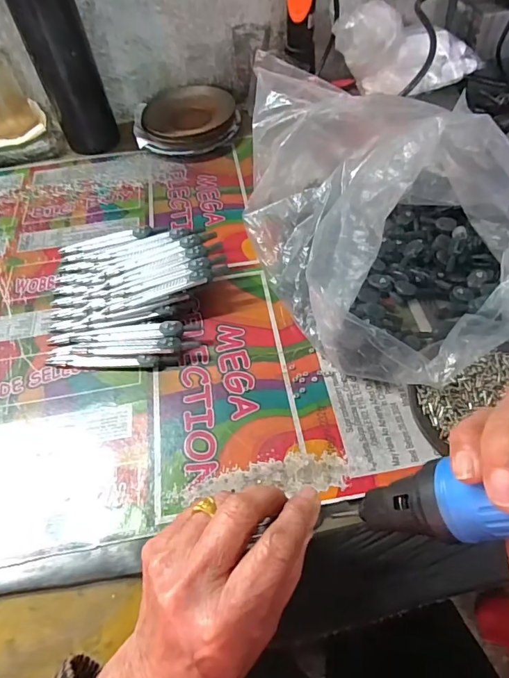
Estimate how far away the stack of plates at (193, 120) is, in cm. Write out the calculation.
Edge pixels: (134, 120), (241, 120)
Physical size ≈ 13.7 cm
Size in pixels = 241 − 134 = 107 px
Focal length ≈ 440 px
Depth = focal length × physical size ÷ size in pixels = 440 × 13.7 ÷ 107 = 56.3 cm
